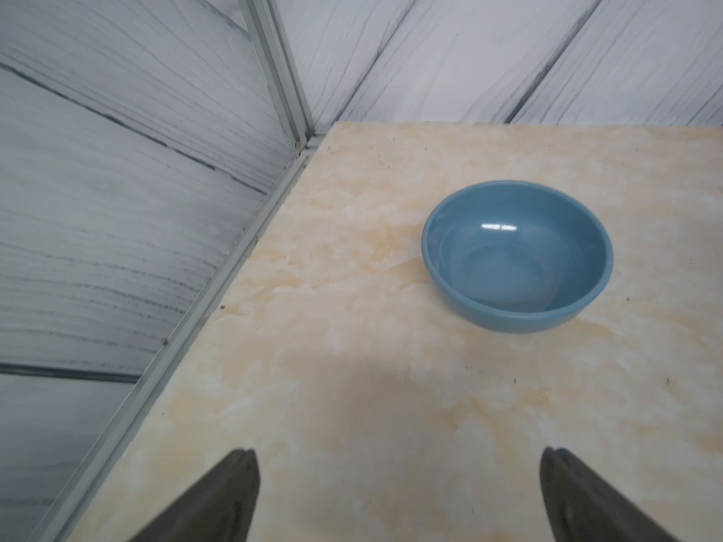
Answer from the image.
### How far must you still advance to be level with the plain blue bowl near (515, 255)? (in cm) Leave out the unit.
16

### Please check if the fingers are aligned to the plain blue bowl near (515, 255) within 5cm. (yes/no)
no

